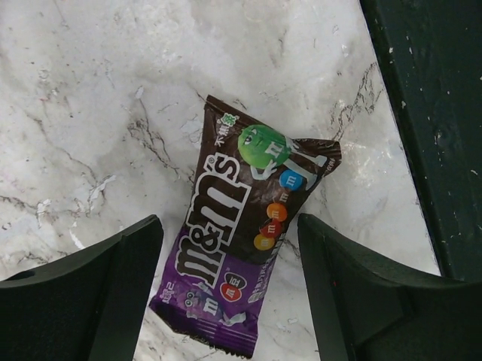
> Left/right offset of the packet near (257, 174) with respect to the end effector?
right by 1.3 cm
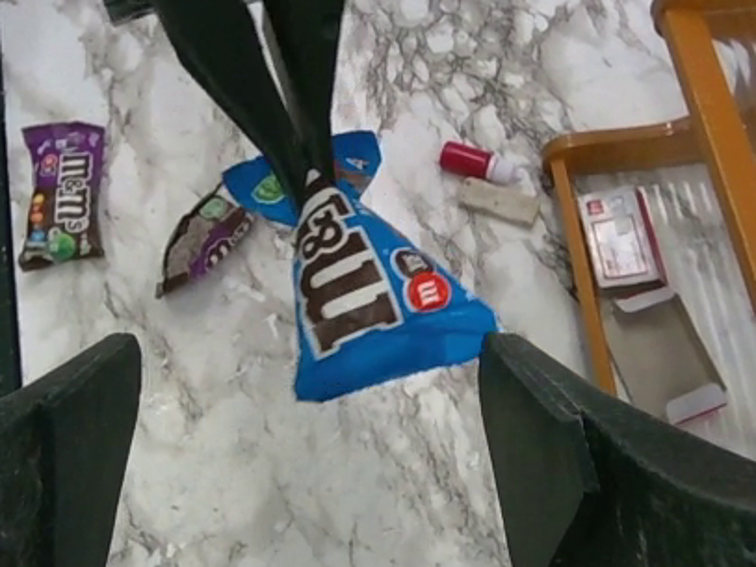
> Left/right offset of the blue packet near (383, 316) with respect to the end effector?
right by 1.9 cm
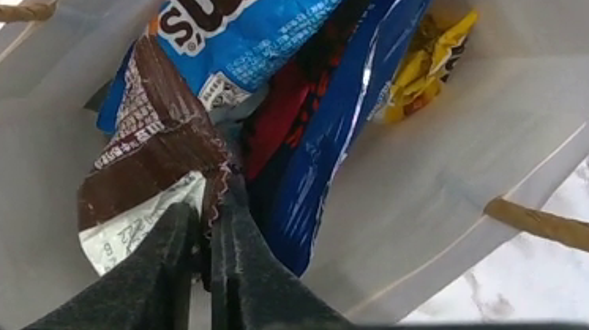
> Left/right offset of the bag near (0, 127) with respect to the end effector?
left by 5.3 cm
